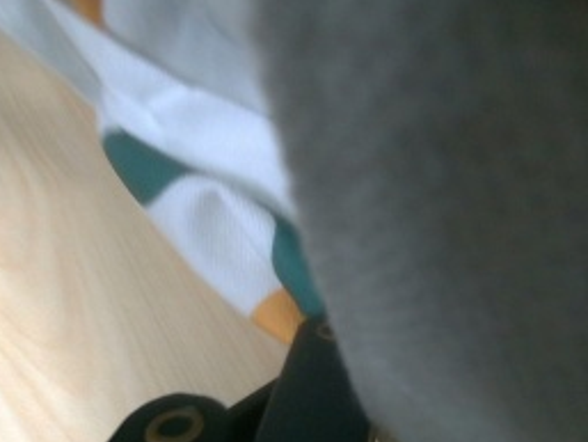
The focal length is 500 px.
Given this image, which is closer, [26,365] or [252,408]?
[252,408]

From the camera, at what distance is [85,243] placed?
0.172m

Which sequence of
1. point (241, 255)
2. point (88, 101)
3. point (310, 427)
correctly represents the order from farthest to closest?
point (88, 101) → point (241, 255) → point (310, 427)

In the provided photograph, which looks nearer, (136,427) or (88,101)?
(136,427)

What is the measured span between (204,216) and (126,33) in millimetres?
78

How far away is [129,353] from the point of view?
154 millimetres

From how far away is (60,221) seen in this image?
0.177 meters

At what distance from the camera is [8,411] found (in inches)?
5.95

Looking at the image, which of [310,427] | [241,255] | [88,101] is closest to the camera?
[310,427]

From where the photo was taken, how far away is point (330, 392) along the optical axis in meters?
0.065

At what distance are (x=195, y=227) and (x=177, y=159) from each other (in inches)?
1.04

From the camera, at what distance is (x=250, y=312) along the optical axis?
0.476ft

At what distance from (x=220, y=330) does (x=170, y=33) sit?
0.103m

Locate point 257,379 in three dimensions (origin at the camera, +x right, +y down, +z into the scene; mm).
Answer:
(-10, 43, 140)

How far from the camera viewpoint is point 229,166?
0.505 feet

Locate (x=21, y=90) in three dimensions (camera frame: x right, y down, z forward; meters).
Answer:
(-0.103, -0.050, 0.204)

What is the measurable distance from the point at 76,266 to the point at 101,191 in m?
0.027

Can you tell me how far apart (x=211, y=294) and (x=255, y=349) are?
2.3 cm

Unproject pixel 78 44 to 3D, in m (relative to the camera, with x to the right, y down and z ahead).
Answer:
(-0.077, -0.064, 0.190)

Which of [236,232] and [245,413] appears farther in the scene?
[236,232]

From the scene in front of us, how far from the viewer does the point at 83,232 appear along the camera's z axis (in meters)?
0.174

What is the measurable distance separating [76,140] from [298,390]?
0.513ft

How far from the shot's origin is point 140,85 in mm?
178
